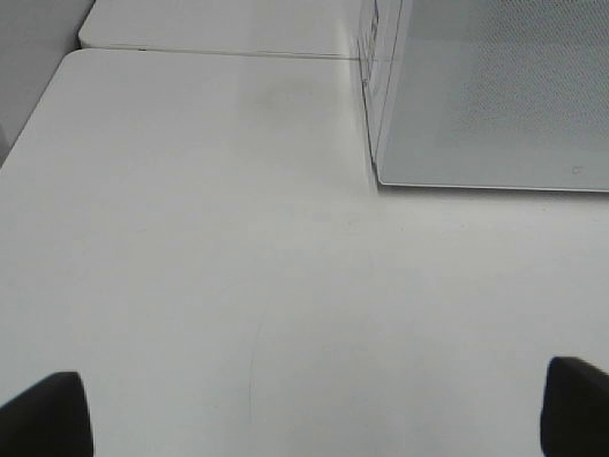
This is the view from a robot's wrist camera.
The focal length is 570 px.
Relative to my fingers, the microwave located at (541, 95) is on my right.
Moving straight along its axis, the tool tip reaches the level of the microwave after 363 millimeters.
